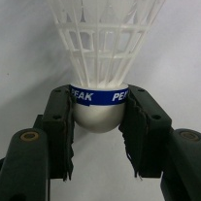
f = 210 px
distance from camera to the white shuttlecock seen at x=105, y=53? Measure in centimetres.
6.8cm
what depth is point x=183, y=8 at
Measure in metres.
0.141m
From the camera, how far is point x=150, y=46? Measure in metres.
0.137m
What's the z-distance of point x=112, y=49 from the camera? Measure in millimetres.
67mm
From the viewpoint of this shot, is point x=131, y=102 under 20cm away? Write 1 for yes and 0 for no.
1
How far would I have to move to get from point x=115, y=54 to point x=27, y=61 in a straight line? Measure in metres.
0.072m
